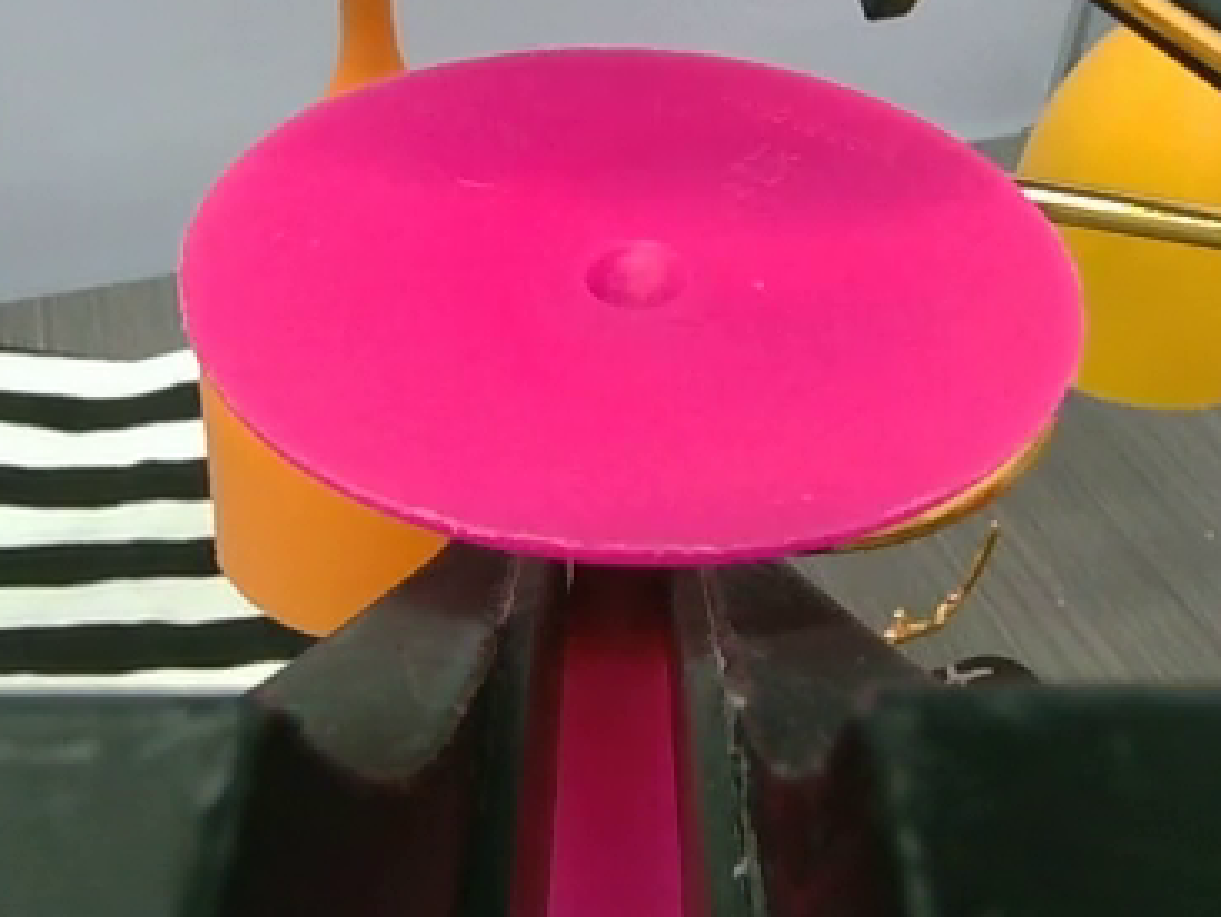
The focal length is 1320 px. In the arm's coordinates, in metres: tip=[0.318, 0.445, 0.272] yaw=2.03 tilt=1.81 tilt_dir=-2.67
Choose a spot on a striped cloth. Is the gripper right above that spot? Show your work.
Striped cloth: at (45, 558)
Going straight down, the gripper lands at: (613, 481)
Offset right in the image ≈ -0.186 m
Offset up in the image ≈ 0.207 m (measured parallel to the ground, though from here the point appears below the landing spot)
Image right, in the arm's axes = (cos(yaw), sin(yaw)) = (cos(2.03), sin(2.03)) = (-0.443, 0.896)
Image up, in the arm's axes = (-sin(yaw), cos(yaw)) = (-0.896, -0.443)
Move = offset right × image right + offset up × image up = -0.186 × (-0.443, 0.896) + 0.207 × (-0.896, -0.443) = (-0.103, -0.258) m
Goal = tip + move = (0.318, 0.445) + (-0.103, -0.258) = (0.215, 0.187) m
Distance to move = √((-0.103)² + (-0.258)²) = 0.278 m
Lined up (within 0.02 m)? 0.278 ≥ 0.02, so no
